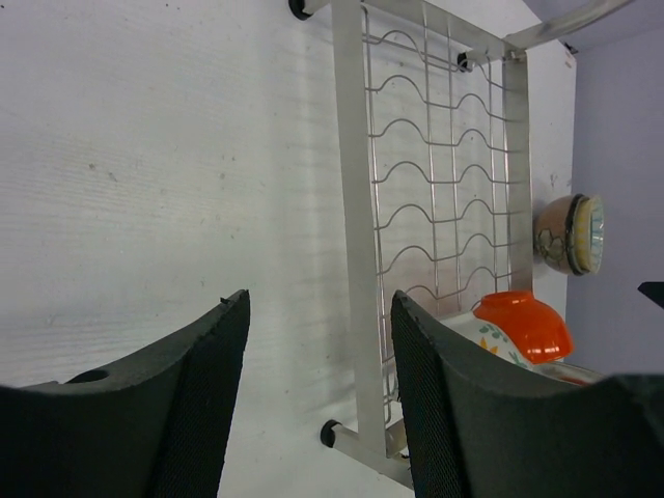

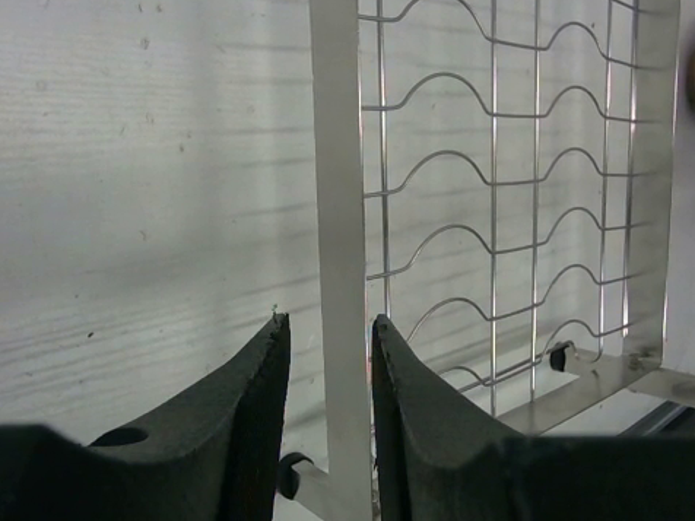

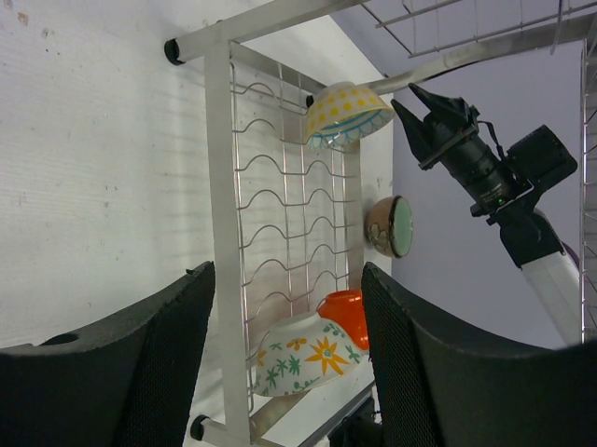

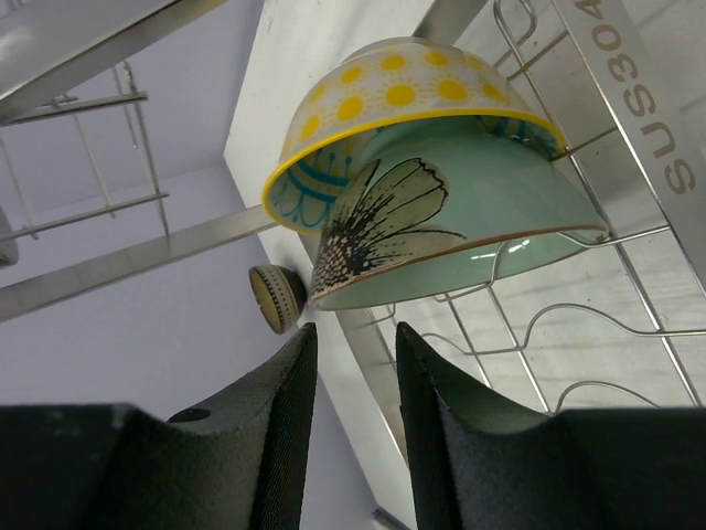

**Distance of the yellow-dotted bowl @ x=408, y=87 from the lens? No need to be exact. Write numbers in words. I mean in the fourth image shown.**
thirteen centimetres

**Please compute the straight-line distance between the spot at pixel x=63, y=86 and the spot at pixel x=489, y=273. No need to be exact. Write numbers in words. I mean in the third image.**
eighty-eight centimetres

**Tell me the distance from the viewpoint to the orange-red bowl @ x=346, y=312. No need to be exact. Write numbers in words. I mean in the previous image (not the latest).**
forty-six centimetres

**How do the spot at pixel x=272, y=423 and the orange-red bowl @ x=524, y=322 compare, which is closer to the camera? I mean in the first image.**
the spot at pixel x=272, y=423

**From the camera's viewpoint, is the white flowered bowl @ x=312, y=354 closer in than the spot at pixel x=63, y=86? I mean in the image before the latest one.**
no

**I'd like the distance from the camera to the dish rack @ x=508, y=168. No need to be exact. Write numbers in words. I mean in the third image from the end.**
thirty-nine centimetres

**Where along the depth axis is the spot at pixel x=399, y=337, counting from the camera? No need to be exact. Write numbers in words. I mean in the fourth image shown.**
thirteen centimetres

